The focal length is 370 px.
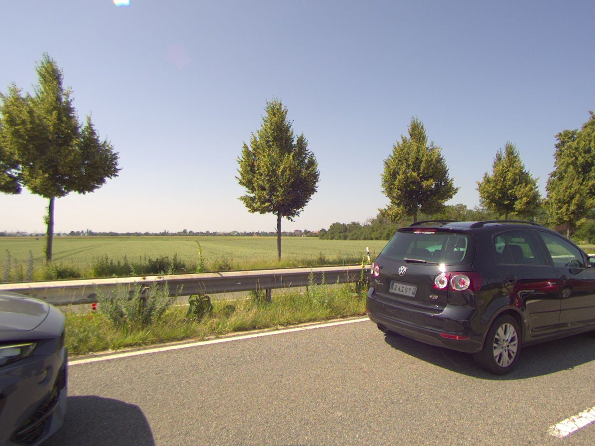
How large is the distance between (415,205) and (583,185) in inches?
1155

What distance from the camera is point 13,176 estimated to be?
53.5 ft

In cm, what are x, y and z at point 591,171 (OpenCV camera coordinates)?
(3629, -614, 4505)

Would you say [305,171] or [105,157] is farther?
[305,171]

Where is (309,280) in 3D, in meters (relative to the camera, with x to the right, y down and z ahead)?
(0.21, 0.96, 6.31)

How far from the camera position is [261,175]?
69.9 feet

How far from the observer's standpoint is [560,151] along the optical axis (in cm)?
4772

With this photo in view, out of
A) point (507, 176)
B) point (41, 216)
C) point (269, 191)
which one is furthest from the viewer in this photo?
point (507, 176)

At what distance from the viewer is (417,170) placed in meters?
28.3

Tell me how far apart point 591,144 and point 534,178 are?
729 inches

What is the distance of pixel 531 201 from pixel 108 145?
34.4 m

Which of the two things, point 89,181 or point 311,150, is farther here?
point 311,150

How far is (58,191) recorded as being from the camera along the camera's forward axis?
16510mm

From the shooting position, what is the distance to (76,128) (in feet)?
55.1

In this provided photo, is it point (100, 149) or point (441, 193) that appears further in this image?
point (441, 193)

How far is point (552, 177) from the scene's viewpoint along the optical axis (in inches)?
1956

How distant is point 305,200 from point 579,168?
143ft

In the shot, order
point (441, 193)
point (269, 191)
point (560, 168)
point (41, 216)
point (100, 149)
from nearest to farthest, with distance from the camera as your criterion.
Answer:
point (41, 216), point (100, 149), point (269, 191), point (441, 193), point (560, 168)

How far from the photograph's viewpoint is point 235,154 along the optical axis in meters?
22.7

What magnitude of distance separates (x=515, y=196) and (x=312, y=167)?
22.1 m

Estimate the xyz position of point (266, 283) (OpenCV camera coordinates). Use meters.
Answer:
(-0.51, 0.98, 6.12)

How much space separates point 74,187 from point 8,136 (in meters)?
3.47

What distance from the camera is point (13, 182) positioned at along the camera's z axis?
1617cm
